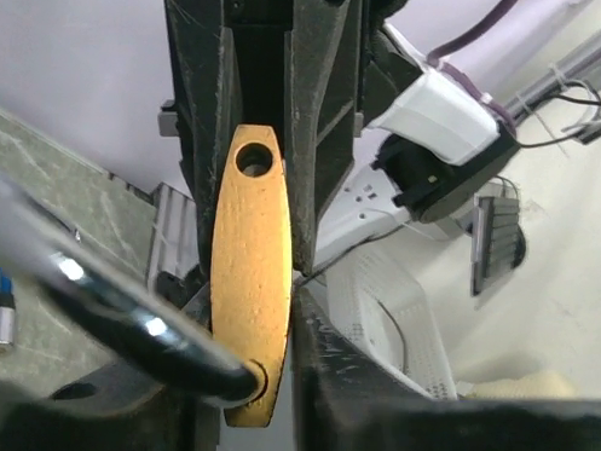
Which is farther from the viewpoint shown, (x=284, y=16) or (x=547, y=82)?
(x=547, y=82)

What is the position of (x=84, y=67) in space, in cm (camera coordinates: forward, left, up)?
(69.8, 29.4, 21.5)

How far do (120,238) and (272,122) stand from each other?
1.976 ft

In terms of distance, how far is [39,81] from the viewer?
0.70 metres

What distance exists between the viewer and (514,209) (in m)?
0.96

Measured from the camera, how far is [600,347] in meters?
1.87

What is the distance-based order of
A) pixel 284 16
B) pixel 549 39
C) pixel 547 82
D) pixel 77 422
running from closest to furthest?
pixel 77 422, pixel 284 16, pixel 547 82, pixel 549 39

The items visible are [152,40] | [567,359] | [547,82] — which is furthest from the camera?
[567,359]

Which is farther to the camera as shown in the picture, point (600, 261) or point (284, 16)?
point (600, 261)

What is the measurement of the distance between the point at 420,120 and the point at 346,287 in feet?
1.86

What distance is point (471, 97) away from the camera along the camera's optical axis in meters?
0.46

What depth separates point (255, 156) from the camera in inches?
4.75

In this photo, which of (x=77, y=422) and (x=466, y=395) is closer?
(x=77, y=422)

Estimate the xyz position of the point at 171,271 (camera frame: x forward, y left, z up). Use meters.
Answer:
(0.733, 0.184, -0.065)

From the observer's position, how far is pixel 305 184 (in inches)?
5.58

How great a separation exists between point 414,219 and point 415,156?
0.209 ft

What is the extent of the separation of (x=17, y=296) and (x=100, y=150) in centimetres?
31.7

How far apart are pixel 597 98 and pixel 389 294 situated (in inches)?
22.40

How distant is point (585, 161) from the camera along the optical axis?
1.19 m

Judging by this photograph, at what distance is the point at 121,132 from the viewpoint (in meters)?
0.77

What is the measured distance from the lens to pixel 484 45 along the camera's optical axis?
0.80 metres

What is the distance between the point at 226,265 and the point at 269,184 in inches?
0.79

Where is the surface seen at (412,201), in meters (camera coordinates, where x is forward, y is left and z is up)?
(0.524, -0.111, 0.024)
